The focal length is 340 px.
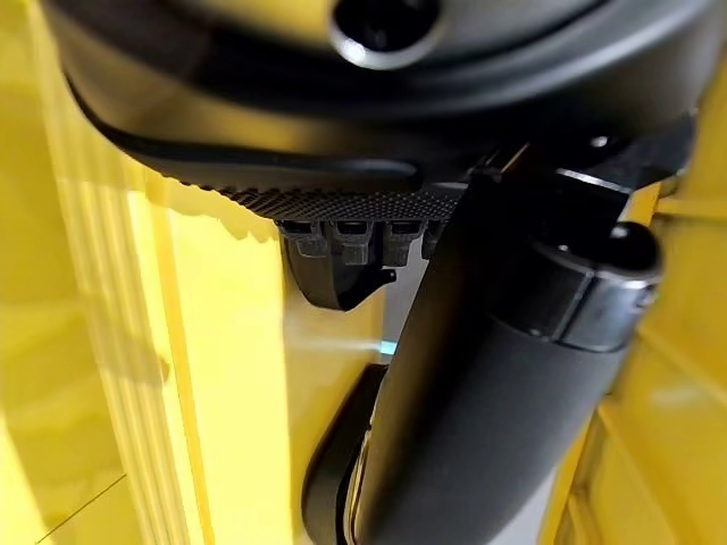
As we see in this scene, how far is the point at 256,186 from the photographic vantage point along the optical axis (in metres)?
0.07

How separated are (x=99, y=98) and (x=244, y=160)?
2.2 cm

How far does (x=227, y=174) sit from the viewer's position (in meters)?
0.07

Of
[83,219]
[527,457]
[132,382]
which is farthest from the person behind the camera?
[132,382]

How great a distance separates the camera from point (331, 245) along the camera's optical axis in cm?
15.6

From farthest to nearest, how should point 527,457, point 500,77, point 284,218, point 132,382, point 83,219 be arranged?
point 132,382 → point 83,219 → point 284,218 → point 527,457 → point 500,77

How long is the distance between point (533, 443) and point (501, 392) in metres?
0.01

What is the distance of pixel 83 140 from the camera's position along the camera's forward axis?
132 mm

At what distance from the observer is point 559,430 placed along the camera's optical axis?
6.4cm

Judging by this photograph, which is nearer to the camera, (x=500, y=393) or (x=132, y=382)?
(x=500, y=393)

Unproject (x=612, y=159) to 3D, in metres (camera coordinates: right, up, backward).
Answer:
(0.037, 0.020, -0.055)

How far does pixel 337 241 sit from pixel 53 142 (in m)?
0.12

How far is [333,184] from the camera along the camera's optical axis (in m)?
0.07

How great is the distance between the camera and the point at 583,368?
0.06 metres

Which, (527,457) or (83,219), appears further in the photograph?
(83,219)

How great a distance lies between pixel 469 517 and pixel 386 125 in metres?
0.08

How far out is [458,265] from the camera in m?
0.06

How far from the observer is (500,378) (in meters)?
0.06

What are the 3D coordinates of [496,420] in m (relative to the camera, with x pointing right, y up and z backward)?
(0.022, -0.025, -0.064)

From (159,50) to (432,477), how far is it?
85 millimetres

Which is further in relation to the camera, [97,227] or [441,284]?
[97,227]

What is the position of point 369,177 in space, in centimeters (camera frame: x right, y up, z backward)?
(-0.2, 2.0, -6.5)

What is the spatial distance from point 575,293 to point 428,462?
4.4cm
